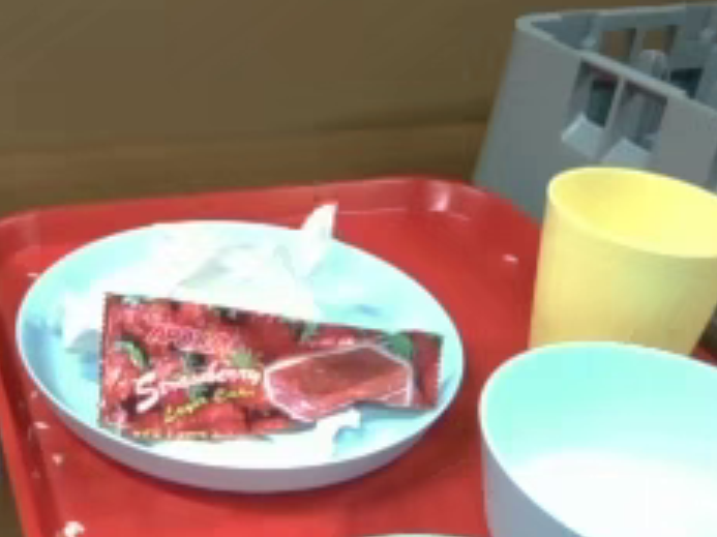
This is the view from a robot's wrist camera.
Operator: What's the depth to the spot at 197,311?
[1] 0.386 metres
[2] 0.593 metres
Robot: [1] 0.386 metres
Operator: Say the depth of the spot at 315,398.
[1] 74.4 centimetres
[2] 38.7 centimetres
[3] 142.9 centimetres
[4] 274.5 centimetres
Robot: [2] 38.7 centimetres
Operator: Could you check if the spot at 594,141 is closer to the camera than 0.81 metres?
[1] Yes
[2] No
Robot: [1] Yes
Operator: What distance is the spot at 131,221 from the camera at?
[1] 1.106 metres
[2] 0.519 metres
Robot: [2] 0.519 metres
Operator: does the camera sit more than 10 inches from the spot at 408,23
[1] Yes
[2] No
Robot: [1] Yes
